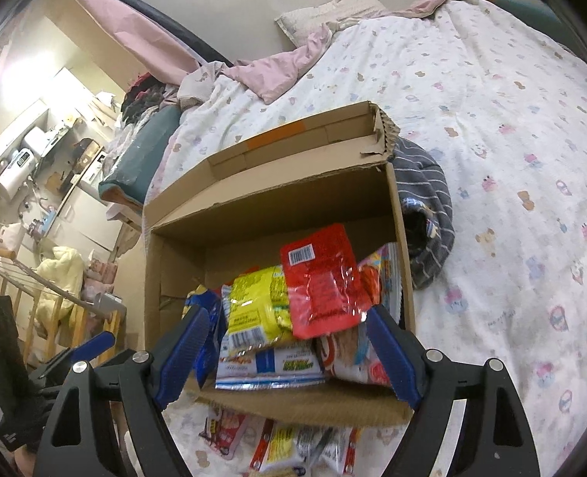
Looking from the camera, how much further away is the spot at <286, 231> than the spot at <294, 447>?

approx. 15.3 centimeters

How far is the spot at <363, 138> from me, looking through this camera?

approx. 27.9 centimeters

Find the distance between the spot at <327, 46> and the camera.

approx. 59.2 centimeters

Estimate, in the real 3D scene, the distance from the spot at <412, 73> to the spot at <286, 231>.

approx. 44.0 centimeters

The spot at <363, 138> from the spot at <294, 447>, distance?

approx. 34.2 centimeters

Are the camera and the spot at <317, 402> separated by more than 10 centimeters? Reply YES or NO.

YES

